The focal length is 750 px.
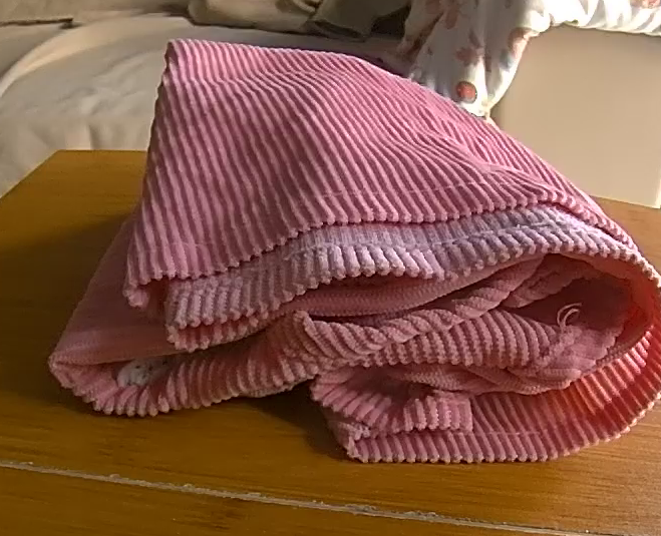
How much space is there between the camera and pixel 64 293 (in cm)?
27.1

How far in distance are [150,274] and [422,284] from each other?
69 mm

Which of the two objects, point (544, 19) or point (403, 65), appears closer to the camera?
point (544, 19)

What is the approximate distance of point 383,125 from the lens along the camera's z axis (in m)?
0.239

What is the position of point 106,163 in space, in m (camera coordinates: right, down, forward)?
(-0.121, -0.061, 0.402)

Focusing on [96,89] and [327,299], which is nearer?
[327,299]

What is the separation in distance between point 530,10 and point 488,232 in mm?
598

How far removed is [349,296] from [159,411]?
6.5cm

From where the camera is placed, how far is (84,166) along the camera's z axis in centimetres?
39.6

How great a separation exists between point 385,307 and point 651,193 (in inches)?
29.99

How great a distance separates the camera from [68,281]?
280 millimetres

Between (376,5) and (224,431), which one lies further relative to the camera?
(376,5)

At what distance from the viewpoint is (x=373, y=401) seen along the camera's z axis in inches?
8.03

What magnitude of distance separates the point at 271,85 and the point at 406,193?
0.086 metres

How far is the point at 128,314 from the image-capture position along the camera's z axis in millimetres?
198

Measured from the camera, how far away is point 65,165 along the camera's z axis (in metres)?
0.399

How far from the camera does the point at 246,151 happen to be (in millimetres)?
225

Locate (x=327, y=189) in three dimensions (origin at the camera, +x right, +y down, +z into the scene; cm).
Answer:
(-0.1, -2.1, 20.1)

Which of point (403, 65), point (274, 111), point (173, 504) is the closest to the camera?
point (173, 504)

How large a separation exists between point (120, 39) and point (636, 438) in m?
1.036

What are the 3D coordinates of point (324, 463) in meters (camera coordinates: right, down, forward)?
(-0.001, 0.052, 0.197)

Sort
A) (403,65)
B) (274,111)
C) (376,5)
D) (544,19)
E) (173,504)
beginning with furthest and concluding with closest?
(376,5), (403,65), (544,19), (274,111), (173,504)

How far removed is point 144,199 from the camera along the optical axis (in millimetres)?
217
